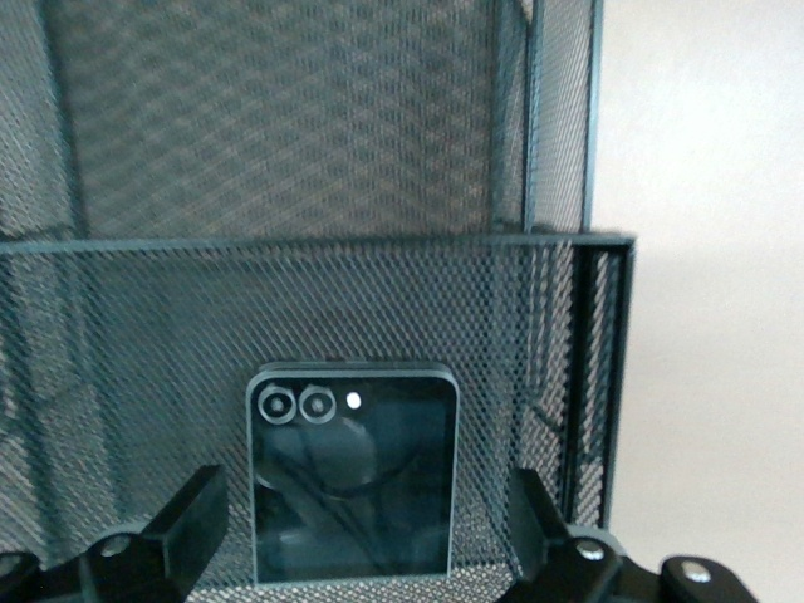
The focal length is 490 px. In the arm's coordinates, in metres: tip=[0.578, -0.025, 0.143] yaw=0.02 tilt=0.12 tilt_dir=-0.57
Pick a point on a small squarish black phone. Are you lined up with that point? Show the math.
Small squarish black phone: at (352, 484)
Going straight down, the gripper lands at: (371, 466)
Gap right in the image ≈ -0.007 m
Gap up in the image ≈ -0.006 m
Image right, in the arm's axes = (cos(yaw), sin(yaw)) = (cos(0.02), sin(0.02)) = (1.000, 0.020)
Image up, in the arm's axes = (-sin(yaw), cos(yaw)) = (-0.020, 1.000)
Move = gap right × image right + gap up × image up = -0.007 × (1.000, 0.020) + (-0.006) × (-0.020, 1.000) = (-0.007, -0.006) m
Target = tip + move = (0.578, -0.025) + (-0.007, -0.006) = (0.571, -0.031) m
Distance to move = √((-0.007)² + (-0.006)²) = 0.009 m
Lined up (within 0.02 m)? 0.009 < 0.02, so yes
